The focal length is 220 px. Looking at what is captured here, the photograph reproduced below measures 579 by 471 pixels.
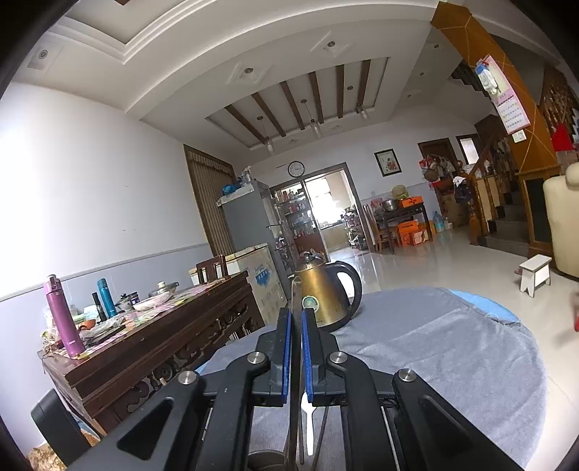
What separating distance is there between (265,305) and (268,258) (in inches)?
26.96

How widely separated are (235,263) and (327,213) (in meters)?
3.323

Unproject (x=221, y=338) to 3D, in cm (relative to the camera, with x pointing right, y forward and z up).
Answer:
(-26.6, 76.4, -38.9)

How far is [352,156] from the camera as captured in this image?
441.7 cm

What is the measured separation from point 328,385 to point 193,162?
3272 mm

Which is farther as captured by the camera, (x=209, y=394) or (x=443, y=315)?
(x=443, y=315)

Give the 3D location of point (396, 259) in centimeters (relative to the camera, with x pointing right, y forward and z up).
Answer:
(166.1, 317.6, -34.7)

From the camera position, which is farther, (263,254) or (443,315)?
(263,254)

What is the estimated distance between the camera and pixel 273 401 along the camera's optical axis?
61 millimetres

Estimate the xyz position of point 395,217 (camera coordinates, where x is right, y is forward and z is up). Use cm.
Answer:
(194.2, 375.3, 36.8)

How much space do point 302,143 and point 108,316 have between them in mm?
4540

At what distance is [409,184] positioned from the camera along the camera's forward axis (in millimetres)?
4180

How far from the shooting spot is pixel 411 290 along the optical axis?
2.132 ft

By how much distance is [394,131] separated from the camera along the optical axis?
4140 millimetres

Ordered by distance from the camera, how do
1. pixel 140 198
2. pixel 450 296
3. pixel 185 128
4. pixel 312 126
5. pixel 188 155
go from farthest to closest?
1. pixel 312 126
2. pixel 188 155
3. pixel 185 128
4. pixel 140 198
5. pixel 450 296

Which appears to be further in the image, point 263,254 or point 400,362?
point 263,254

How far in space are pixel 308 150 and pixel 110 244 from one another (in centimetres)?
419.0

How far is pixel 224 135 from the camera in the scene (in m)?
3.095

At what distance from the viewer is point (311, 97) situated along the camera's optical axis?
2.932 m

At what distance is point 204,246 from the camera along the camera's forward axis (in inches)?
100.60

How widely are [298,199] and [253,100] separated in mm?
2540

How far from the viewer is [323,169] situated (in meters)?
4.571

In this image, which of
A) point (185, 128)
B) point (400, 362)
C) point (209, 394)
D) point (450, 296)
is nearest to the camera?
point (209, 394)
